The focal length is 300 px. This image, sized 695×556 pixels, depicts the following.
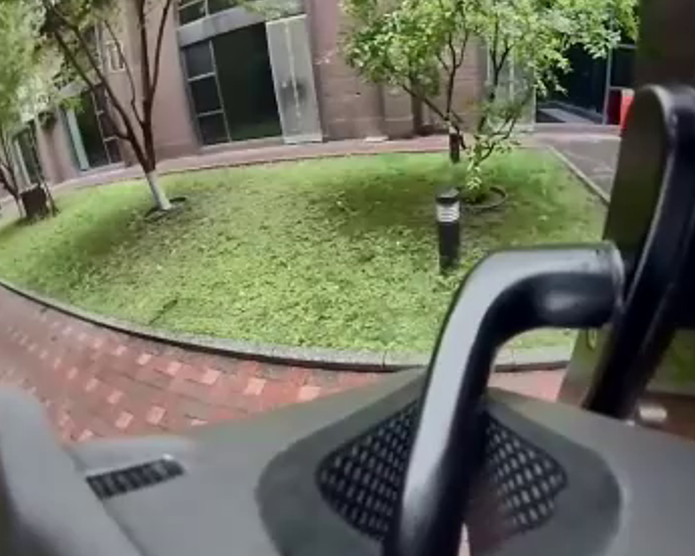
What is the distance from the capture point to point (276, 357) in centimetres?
165.8

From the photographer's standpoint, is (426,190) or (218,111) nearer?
(426,190)

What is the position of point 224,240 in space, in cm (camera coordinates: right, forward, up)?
(-118.1, 295.3, 32.5)

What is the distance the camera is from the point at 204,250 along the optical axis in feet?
9.470

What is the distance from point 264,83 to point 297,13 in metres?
1.646

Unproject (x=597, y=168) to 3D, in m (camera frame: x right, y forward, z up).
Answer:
(3.073, 2.730, 1.313)

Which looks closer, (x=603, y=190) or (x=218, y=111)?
(x=603, y=190)

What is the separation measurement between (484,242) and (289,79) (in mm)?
5812

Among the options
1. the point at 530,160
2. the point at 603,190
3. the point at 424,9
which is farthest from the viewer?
the point at 530,160

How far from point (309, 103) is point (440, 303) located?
581.7 centimetres

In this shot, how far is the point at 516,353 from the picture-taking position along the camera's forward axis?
125.4 centimetres

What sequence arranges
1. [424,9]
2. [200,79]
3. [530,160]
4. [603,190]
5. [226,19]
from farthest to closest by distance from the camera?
[200,79]
[226,19]
[530,160]
[603,190]
[424,9]

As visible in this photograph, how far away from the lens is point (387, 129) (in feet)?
17.652

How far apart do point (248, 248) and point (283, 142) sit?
4799mm

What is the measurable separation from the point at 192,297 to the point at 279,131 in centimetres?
539.3

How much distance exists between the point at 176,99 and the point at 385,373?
26.441ft

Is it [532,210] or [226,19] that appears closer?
[532,210]

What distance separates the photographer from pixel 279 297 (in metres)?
2.094

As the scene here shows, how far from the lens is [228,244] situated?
9.439ft

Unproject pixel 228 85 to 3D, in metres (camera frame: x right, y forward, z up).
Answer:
(-2.958, 6.170, 4.149)

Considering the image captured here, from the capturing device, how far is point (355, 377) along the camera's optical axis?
1.489m

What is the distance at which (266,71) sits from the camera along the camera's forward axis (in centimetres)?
571.8

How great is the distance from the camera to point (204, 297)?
227.4 centimetres
